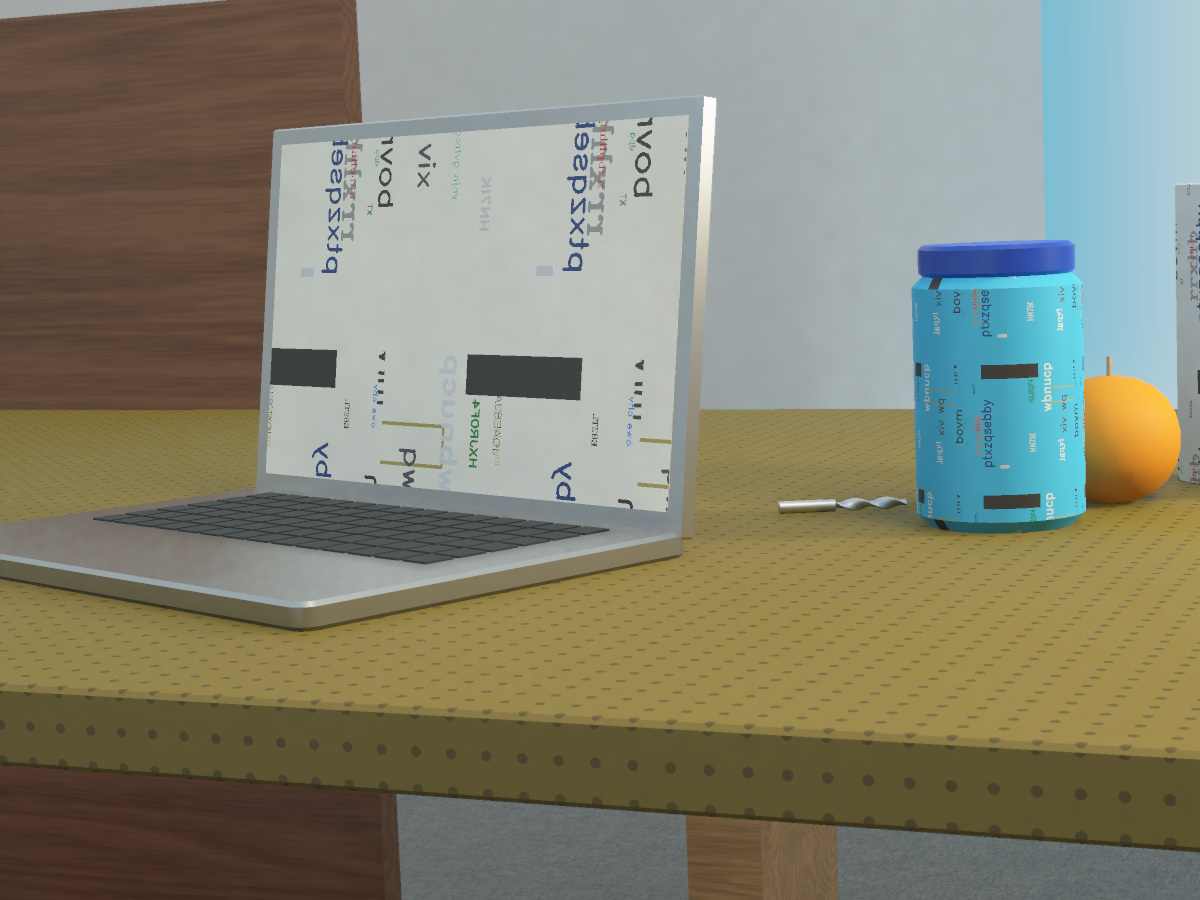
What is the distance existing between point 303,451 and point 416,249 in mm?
140

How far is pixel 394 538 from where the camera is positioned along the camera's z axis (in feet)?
3.44

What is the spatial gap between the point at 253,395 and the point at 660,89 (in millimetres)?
3292

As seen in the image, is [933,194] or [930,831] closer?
[930,831]

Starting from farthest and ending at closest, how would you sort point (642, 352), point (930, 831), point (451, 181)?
point (451, 181) → point (642, 352) → point (930, 831)

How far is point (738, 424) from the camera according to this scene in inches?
64.06

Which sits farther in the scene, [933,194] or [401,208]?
[933,194]

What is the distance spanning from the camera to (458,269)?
115.1cm

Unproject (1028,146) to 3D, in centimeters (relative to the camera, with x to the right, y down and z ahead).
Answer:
(121.4, -86.0, 643.9)

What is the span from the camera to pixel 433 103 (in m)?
4.96

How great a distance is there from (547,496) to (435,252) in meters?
0.15

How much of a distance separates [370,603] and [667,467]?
0.617ft

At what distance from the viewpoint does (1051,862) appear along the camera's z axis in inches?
117.09

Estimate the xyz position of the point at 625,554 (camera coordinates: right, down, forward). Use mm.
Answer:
(11, 47, 1012)

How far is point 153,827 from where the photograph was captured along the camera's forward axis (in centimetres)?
238.5

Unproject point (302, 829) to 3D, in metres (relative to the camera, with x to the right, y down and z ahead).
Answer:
(-0.303, 0.386, 2.314)

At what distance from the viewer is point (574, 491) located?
1087 millimetres

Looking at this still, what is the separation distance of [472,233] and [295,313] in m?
0.15

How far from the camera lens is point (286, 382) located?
1251 millimetres

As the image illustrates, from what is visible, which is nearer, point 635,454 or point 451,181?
point 635,454

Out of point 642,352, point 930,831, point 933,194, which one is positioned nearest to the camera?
point 930,831

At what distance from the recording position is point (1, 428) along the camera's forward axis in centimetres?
182.7

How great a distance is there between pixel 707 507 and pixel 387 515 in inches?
7.03
